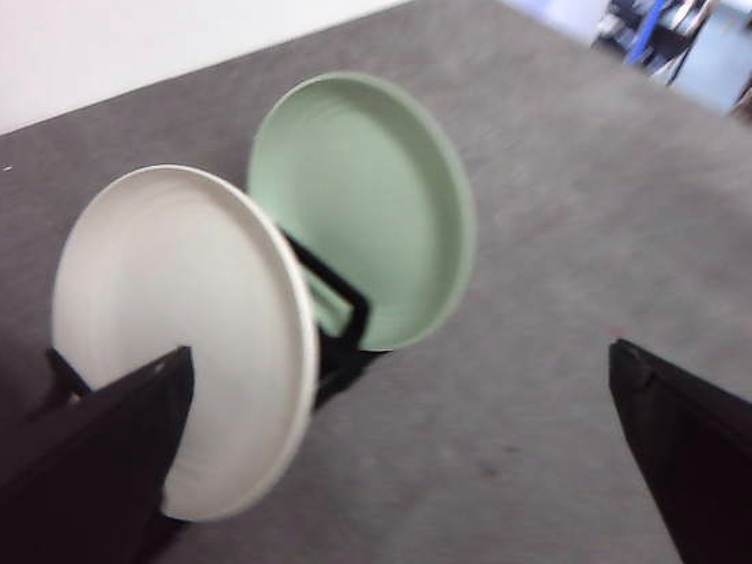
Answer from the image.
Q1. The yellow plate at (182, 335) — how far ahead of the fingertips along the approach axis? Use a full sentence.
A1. In the gripper's forward direction, the gap from the tips to the yellow plate at (182, 335) measures 230 millimeters.

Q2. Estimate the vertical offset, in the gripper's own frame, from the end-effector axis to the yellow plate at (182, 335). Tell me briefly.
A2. The gripper should go 122 millimeters down.

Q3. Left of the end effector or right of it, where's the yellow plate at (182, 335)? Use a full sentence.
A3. With respect to the fingers, the yellow plate at (182, 335) is located on the left.

